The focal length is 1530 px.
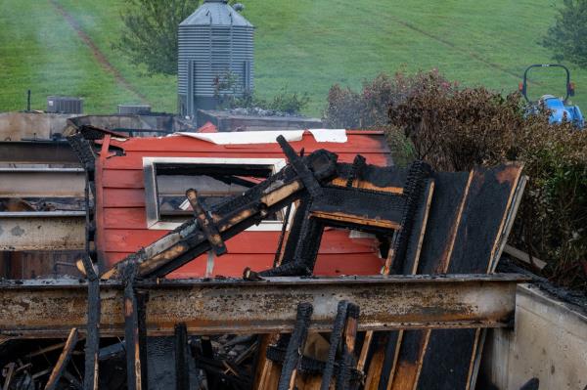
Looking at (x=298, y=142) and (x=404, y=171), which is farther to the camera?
(x=298, y=142)

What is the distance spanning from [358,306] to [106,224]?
5.47 metres

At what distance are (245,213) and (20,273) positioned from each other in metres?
11.6

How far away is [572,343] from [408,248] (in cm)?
258

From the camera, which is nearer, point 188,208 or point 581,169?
point 581,169

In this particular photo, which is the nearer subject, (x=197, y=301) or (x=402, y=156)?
(x=197, y=301)

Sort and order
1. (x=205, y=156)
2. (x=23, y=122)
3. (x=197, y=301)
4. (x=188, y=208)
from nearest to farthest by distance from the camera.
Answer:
(x=197, y=301)
(x=205, y=156)
(x=188, y=208)
(x=23, y=122)

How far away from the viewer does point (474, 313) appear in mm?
9807

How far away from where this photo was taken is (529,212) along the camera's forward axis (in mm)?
11513

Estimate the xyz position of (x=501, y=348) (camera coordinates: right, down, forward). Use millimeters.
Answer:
(1403, 1037, 10329)

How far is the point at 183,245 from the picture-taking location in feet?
31.7

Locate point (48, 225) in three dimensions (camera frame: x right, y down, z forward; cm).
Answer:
(-268, 33, 1671)

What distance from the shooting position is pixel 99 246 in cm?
1395

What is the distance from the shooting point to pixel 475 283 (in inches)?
381

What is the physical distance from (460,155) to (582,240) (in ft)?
12.9

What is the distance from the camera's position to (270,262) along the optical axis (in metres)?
14.3

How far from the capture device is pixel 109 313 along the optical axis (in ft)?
29.8

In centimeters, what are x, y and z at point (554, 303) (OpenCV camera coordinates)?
(157, 66, 925)

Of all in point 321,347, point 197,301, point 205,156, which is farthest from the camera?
point 205,156

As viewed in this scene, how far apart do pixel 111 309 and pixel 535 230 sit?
3.88 meters

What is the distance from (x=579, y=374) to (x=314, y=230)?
422 cm

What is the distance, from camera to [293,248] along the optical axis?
510 inches

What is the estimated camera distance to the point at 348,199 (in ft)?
40.0
